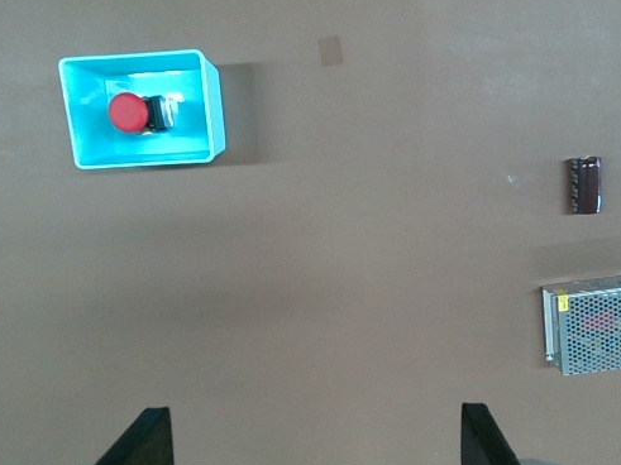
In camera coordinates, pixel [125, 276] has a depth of 24 inches.
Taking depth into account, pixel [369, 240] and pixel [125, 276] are 12 inches apart.
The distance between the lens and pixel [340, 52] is 21 inches.
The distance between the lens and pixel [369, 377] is 24 inches.
